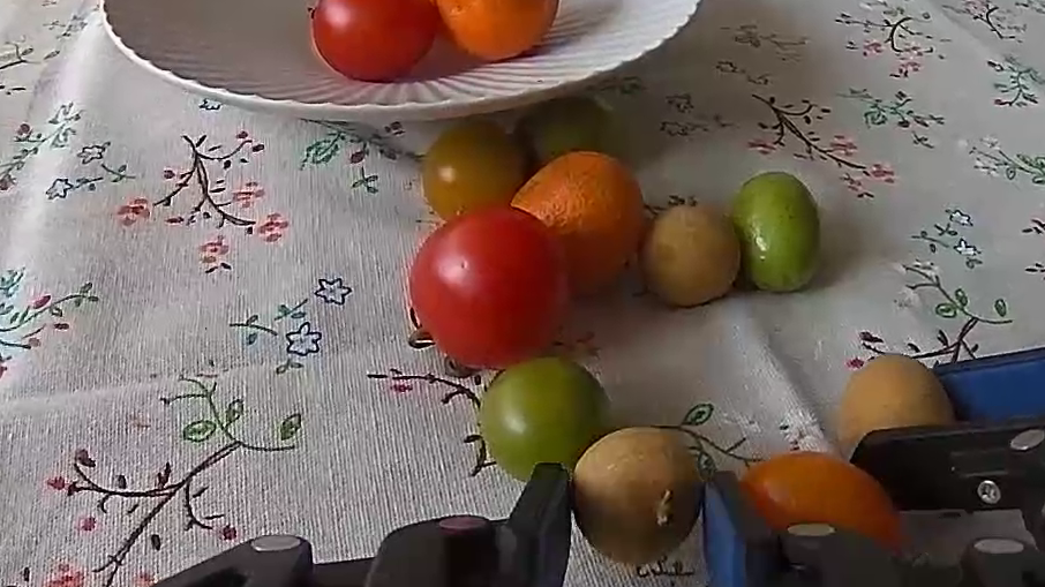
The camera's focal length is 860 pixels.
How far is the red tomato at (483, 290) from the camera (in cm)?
18.9
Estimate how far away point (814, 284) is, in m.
0.237
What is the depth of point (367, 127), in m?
0.258
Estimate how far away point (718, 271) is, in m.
0.218
